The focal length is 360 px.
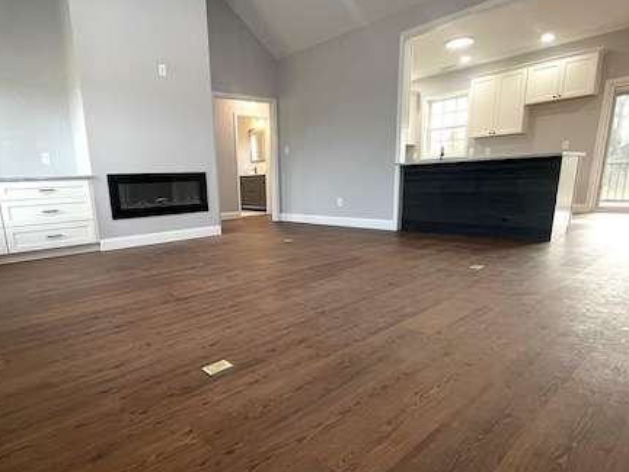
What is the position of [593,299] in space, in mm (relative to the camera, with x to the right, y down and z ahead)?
(1538, 382, 2321)

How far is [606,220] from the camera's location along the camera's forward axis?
5.99 metres

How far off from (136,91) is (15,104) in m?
1.31

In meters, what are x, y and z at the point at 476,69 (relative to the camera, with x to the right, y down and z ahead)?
(2.93, -3.09, 7.78)

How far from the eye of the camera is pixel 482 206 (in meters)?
4.47

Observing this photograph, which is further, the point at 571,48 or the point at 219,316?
the point at 571,48

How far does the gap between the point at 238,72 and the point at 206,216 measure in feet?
8.19

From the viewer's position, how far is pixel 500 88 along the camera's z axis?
24.4 feet

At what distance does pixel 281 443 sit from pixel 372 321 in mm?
999

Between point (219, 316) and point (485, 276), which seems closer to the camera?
point (219, 316)

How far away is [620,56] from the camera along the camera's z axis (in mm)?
6779

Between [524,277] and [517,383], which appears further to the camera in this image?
[524,277]

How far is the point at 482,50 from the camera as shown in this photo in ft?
22.5

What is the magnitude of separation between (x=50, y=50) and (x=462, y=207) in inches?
199

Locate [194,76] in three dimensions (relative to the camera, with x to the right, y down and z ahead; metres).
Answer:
(-1.51, -1.92, 4.42)

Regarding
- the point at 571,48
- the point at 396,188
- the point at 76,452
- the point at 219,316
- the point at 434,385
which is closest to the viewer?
the point at 76,452

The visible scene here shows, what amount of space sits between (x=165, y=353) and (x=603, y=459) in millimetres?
1463

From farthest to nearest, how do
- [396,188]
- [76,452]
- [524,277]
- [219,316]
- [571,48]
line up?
[571,48]
[396,188]
[524,277]
[219,316]
[76,452]

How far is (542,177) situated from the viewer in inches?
161

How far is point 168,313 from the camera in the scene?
6.36ft

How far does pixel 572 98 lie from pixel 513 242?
4.23 meters

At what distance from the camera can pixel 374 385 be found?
130 centimetres

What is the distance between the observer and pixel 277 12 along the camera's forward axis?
5406mm
